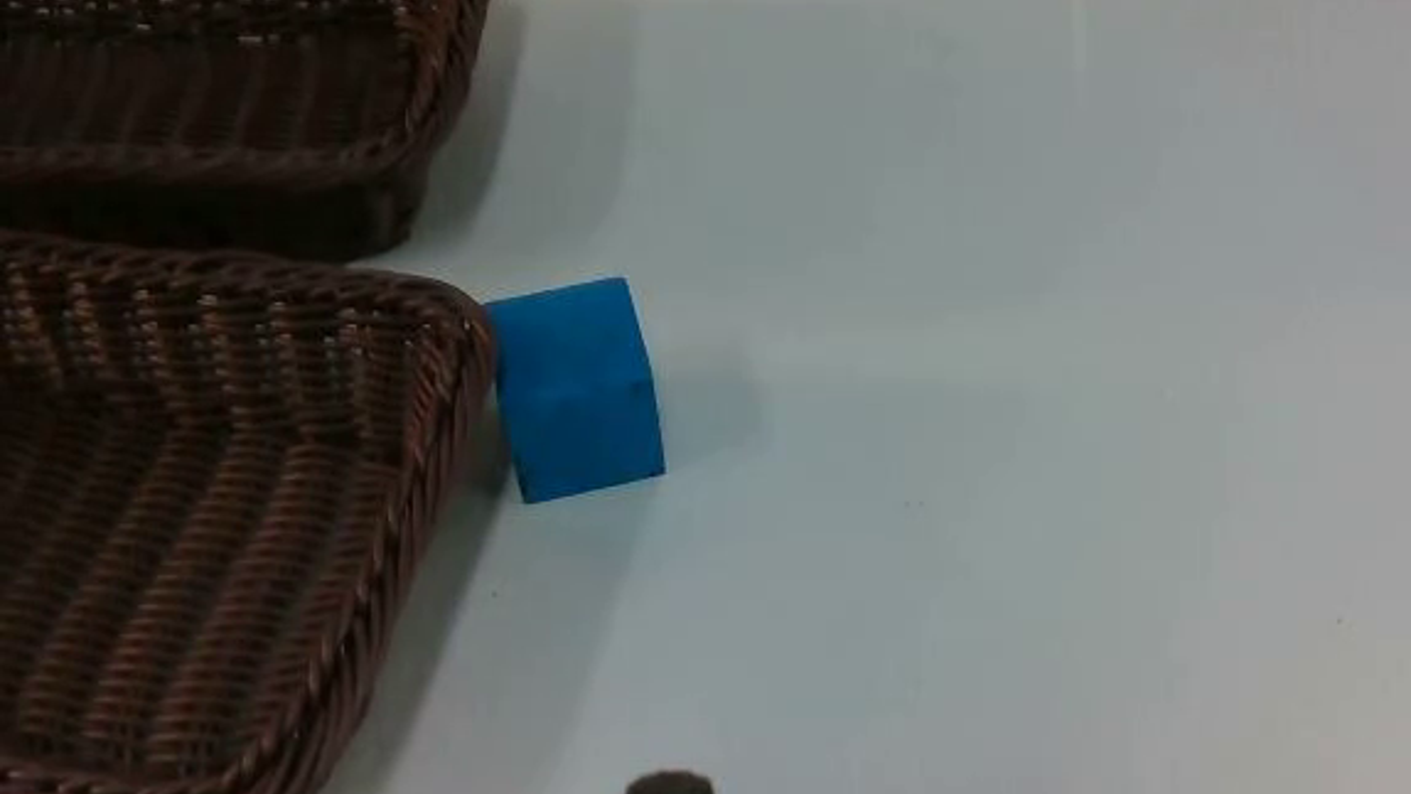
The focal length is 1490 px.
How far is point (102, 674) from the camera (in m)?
0.45
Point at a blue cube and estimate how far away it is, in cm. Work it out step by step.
Pixel: (576, 387)
Edges: (556, 291), (595, 487)
Apparent size = sqrt((595 - 556)^2 + (487 - 291)^2) = 200 px
Real size ≈ 6.6 cm
Depth = focal length * real size / apparent size = 1490 * 6.6 / 200 = 49.2 cm
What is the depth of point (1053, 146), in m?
0.61
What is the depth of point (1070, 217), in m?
0.58
